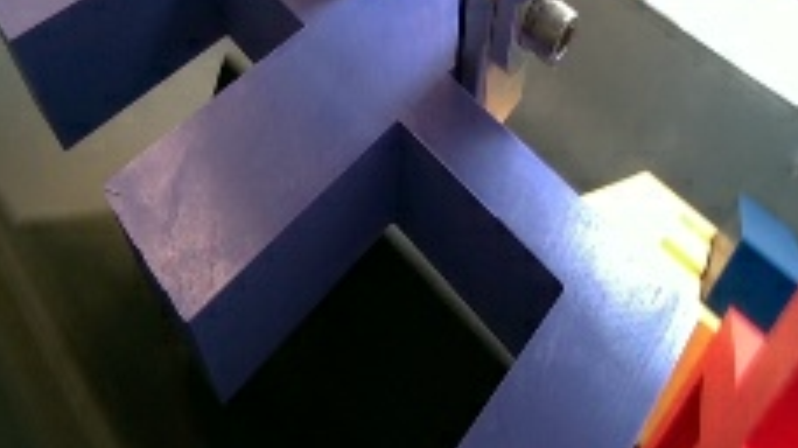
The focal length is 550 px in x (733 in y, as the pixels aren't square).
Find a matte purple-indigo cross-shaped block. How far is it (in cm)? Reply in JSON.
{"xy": [250, 211], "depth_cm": 14.1}
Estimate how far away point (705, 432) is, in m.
0.136
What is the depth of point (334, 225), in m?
0.157
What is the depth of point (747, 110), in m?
0.480
